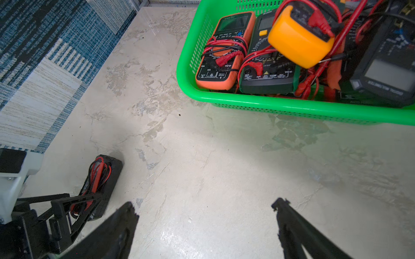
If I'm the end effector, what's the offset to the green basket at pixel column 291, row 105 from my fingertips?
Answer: Estimate: 111mm right, 28mm up and 119mm forward.
